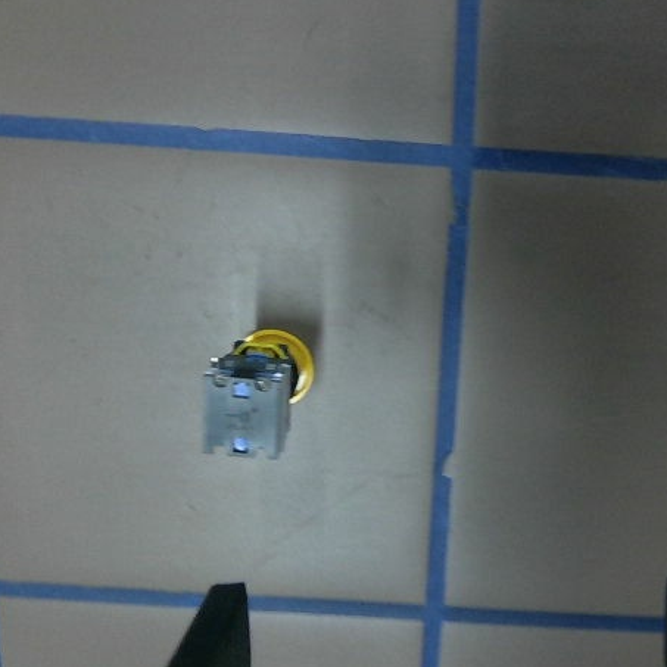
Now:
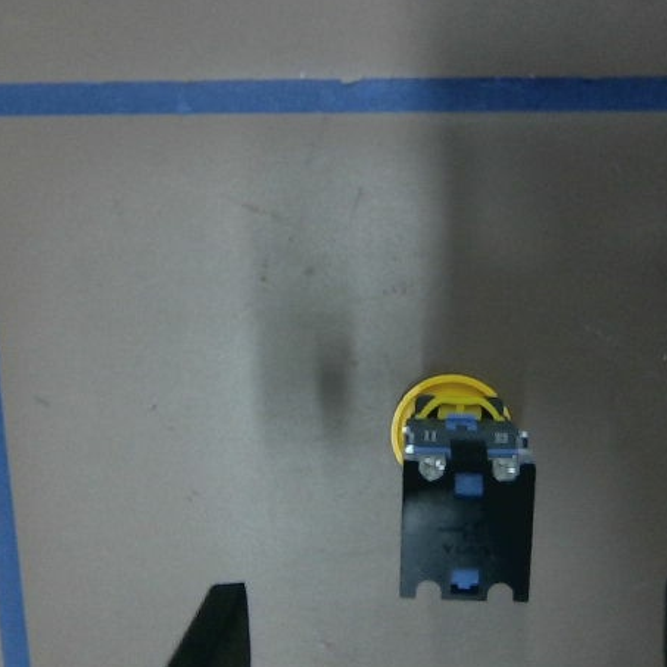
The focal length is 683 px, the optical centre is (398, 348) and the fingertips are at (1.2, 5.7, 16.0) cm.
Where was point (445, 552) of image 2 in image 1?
[228, 428]
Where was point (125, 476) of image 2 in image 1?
[53, 386]
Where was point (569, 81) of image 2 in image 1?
[351, 140]
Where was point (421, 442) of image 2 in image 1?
[223, 366]
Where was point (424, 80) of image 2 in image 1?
[256, 132]
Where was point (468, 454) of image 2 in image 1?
[245, 374]
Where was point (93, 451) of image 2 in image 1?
[31, 368]
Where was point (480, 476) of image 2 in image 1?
[250, 386]
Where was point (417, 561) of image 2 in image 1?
[212, 433]
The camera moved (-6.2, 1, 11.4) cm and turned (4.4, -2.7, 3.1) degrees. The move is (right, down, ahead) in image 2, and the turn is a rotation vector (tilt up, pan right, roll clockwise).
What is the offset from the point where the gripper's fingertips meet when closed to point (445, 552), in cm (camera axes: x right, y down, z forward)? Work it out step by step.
Same point in image 1: (228, 428)
Lens distortion: small
Without the rotation = (228, 428) rotated by (-4.4, 2.7, -3.1) degrees = (266, 489)
Shift in x = 266 - 445 = -179 px
Pixels from centre = 266 - 398 = -132 px
Depth = (focal length * move right - pixels from centre * move ahead) / shift = (683 * (-6.2) - (-132) * 11.4) / (-179) = (-4234.6 - (-1504.8)) / (-179) = -2729.8 / (-179) = 15.3 cm
Right of the camera = (x - centre x) * depth / focal length = (445 - 398) * 15.3 / 683 = 1.1 cm
Down from the camera = (y - centre y) * depth / focal length = (552 - 348) * 15.3 / 683 = 4.6 cm
Offset = (right, down, depth) - fingertips = (1.1, 4.6, 15.3) - (1.2, 5.7, 16.0) = (-0.1, -1.1, -0.7) cm
Would closing now pinch that exact spot? maybe
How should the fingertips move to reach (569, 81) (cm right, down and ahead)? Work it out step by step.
Same point in image 1: (351, 140)
Lens distortion: small
Without the rotation = (351, 140) rotated by (-4.4, 2.7, -3.1) degrees = (374, 198)
Shift in x = 374 - 569 = -195 px
Pixels from centre = 374 - 398 = -24 px
Depth = (focal length * move right - pixels from centre * move ahead) / shift = (683 * (-6.2) - (-24) * 11.4) / (-195) = (-4234.6 - (-273.6)) / (-195) = -3961 / (-195) = 20.3 cm
Right of the camera = (x - centre x) * depth / focal length = (569 - 398) * 20.3 / 683 = 5.1 cm
Down from the camera = (y - centre y) * depth / focal length = (81 - 348) * 20.3 / 683 = -7.9 cm
Offset = (right, down, depth) - fingertips = (5.1, -7.9, 20.3) - (1.2, 5.7, 16.0) = (3.9, -13.6, 4.3) cm
Would closing now pinch that exact spot? no
